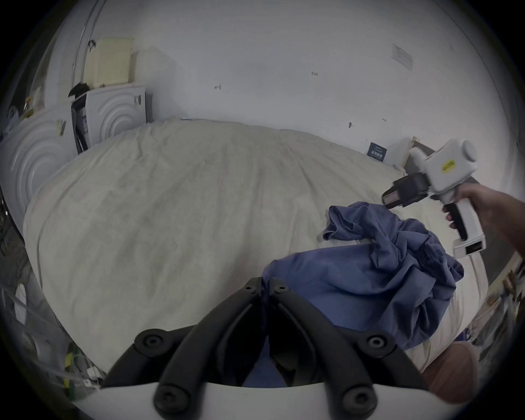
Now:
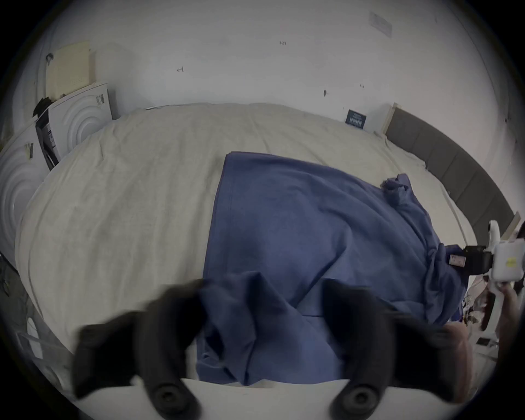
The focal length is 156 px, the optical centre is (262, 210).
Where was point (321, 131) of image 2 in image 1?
[347, 161]
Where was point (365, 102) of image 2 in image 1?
[386, 135]
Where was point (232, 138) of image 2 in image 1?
[272, 158]
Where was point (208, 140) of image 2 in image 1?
[250, 157]
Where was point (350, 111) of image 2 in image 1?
[372, 144]
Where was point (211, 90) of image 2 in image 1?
[245, 111]
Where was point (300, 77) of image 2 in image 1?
[328, 108]
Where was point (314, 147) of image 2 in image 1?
[343, 175]
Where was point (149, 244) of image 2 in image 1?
[200, 237]
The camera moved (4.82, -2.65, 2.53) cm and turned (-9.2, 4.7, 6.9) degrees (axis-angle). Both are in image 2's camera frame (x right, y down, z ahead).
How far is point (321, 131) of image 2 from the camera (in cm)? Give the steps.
Match in image 1: (347, 161)
Lens distortion: too large to triangulate
Depth by eye ≈ 54.6 cm
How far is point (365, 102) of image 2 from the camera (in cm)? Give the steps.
Match in image 1: (386, 135)
Lens distortion: too large to triangulate
Depth by eye ≈ 80.9 cm
